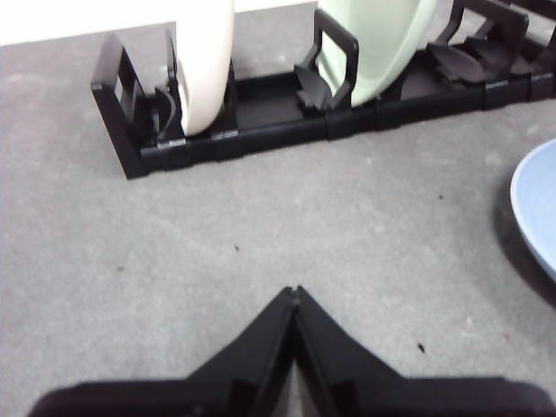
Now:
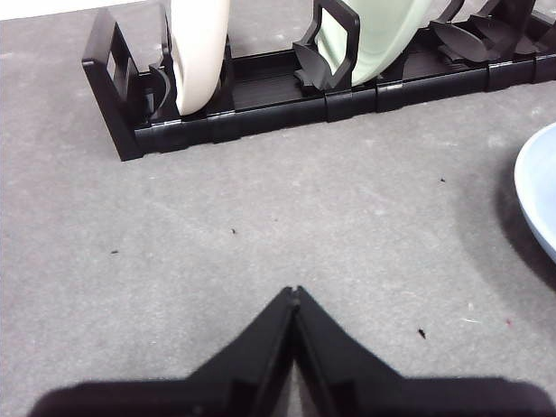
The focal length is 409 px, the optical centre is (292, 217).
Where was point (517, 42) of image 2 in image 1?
[512, 63]
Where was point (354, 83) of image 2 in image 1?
[353, 104]
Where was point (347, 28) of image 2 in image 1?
[347, 51]
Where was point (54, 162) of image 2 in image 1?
[62, 181]
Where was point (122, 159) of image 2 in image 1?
[128, 178]
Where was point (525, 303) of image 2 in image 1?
[523, 318]
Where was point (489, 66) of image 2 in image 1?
[486, 86]
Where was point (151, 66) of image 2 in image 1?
[157, 88]
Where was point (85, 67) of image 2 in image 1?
[93, 90]
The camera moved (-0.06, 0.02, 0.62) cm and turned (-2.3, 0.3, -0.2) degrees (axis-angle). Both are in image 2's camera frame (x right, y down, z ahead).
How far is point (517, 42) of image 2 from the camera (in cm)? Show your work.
In image 1: (512, 63)
Lens distortion: small
Without the rotation = (512, 63) rotated by (2.3, -0.3, 0.2) degrees = (513, 45)
Disparity in x = 513 − 517 = -4 px, too small to triangulate
Depth ≈ 37.0 cm
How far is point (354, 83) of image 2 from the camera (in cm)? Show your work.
In image 1: (353, 104)
Lens distortion: small
Without the rotation = (353, 104) rotated by (2.3, -0.3, 0.2) degrees = (352, 86)
Disparity in y = 86 − 83 = 3 px, too small to triangulate
Depth ≈ 33.4 cm
